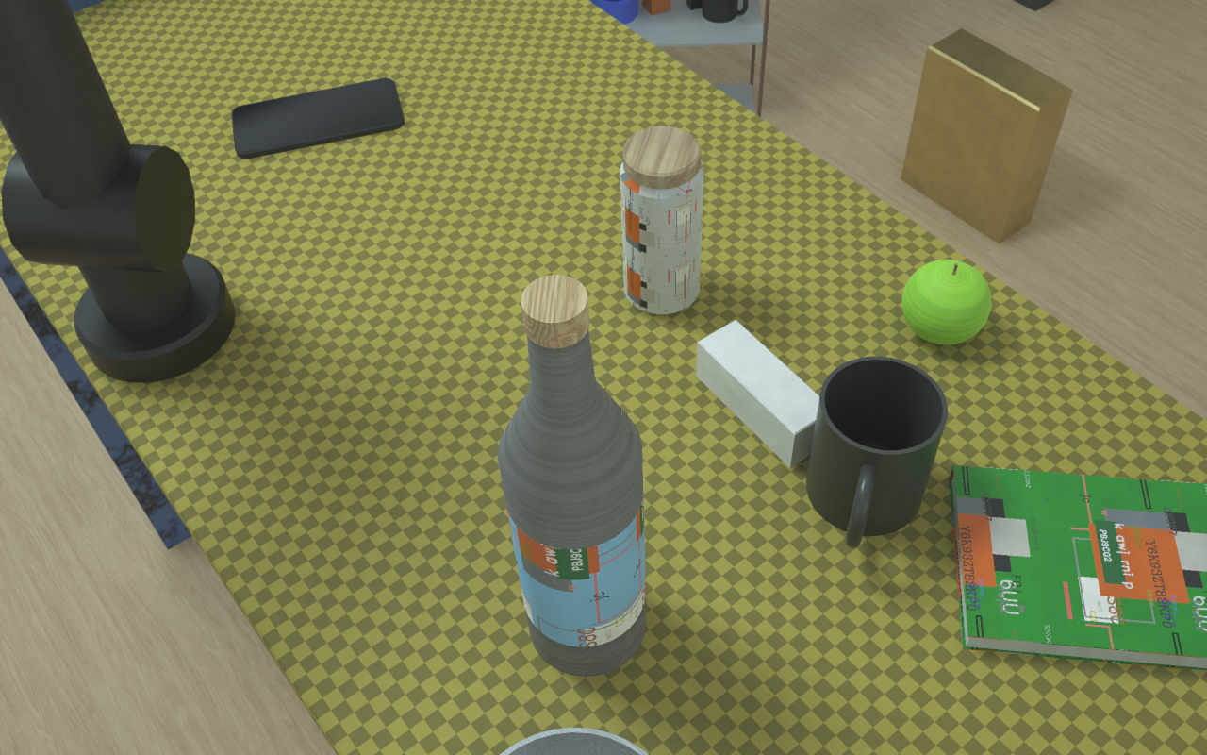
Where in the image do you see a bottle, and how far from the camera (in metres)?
(574, 494), 0.581 metres

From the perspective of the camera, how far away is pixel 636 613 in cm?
70.2

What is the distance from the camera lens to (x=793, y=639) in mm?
739

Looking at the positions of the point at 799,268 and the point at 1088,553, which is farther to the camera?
the point at 799,268

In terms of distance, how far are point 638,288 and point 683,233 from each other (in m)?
0.067

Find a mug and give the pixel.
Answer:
(880, 421)

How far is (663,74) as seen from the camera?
1129mm

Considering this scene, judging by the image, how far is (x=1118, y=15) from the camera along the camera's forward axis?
265.9 centimetres

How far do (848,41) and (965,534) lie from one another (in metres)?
2.087

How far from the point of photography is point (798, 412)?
0.805 m

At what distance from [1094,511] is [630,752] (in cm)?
35.1

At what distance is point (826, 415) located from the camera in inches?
28.97

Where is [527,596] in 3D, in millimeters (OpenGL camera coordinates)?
(-45, -129, -686)

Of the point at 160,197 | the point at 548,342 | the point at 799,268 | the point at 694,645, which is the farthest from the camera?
the point at 799,268

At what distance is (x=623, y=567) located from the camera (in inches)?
25.50

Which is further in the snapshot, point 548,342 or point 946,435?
point 946,435

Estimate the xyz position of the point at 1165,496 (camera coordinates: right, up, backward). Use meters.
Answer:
(0.375, -0.080, -0.776)

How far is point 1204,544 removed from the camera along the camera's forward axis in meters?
0.752

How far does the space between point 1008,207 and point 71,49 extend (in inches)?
69.53
